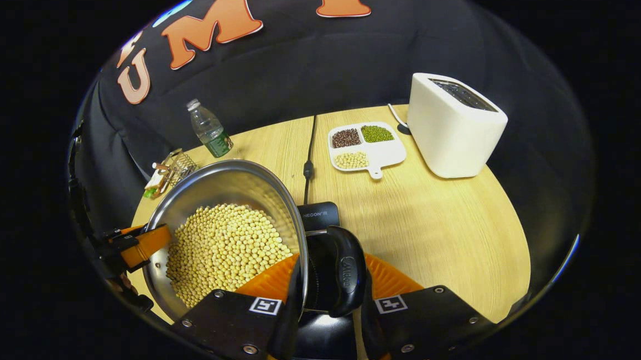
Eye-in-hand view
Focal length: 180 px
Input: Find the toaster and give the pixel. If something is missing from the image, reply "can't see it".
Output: (x=455, y=123)
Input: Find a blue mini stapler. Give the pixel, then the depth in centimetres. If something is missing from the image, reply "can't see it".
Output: can't see it
